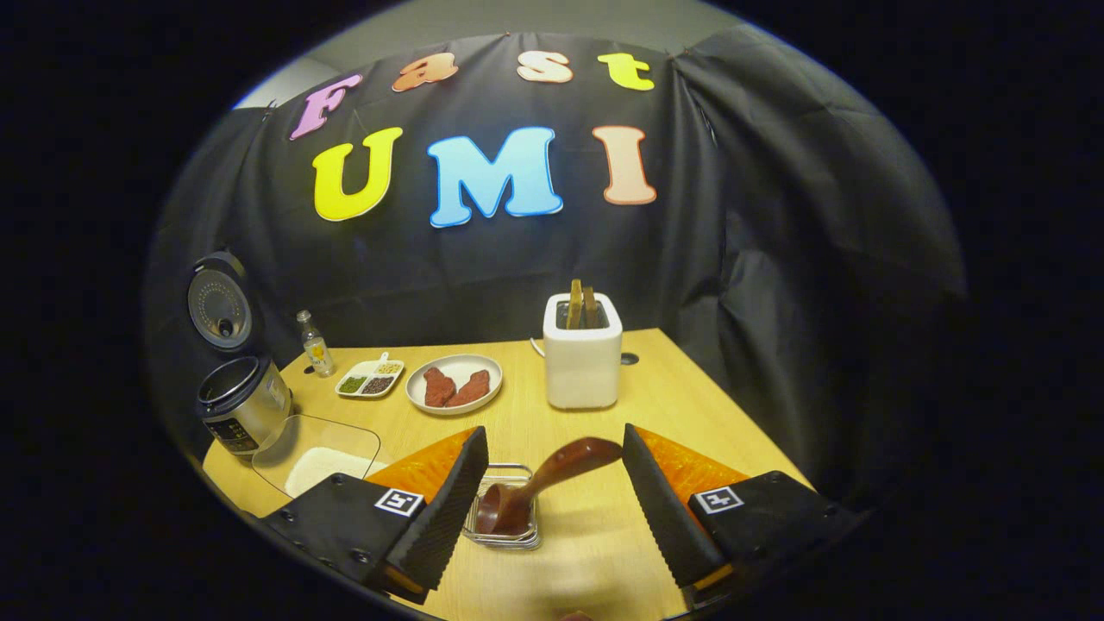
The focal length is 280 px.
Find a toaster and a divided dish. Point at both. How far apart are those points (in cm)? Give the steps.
Toaster: at (582, 357), depth: about 39.4 cm
Divided dish: at (371, 379), depth: about 51.8 cm
Difference across the image: about 47.2 cm
Depth difference = 51.8 - 39.4 = 12.4 cm
Distance = sqrt(difference across the image^2 + depth difference^2) = sqrt(47.2^2 + 12.4^2) = 48.8 cm
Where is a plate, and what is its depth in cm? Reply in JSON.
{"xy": [454, 384], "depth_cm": 51.4}
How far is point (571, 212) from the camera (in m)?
0.70
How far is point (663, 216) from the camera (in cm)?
72.7
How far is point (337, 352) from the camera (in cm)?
67.8
